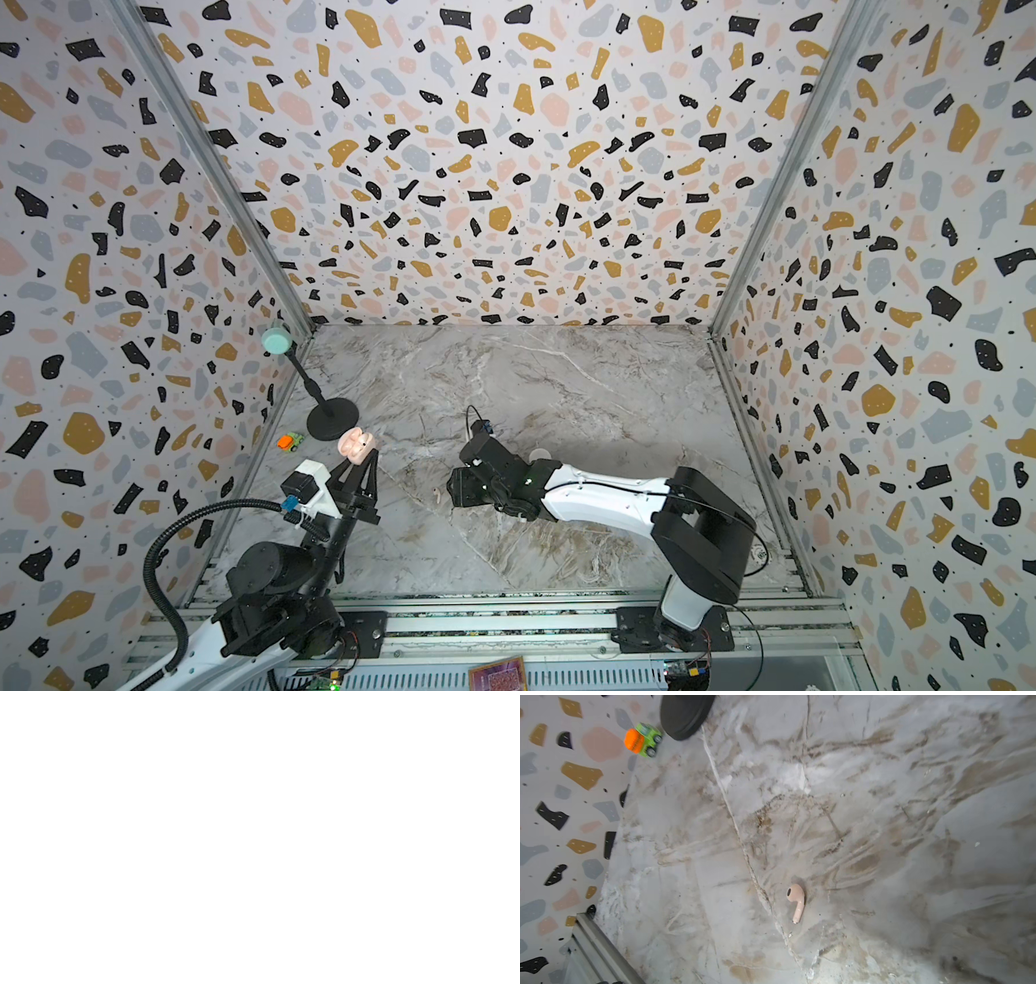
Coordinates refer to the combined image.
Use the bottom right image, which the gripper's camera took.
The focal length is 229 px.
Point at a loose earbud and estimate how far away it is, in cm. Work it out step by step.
Location: (798, 892)
Endpoints: (793, 883), (801, 917)
Apparent size = √((801 − 793)² + (917 − 883)²) = 35 px
True size ≈ 2.9 cm
Distance = focal length × true size ÷ apparent size = 229 × 2.9 ÷ 35 = 19.0 cm
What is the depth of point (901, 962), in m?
0.16
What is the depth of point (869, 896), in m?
0.18
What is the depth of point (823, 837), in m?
0.20
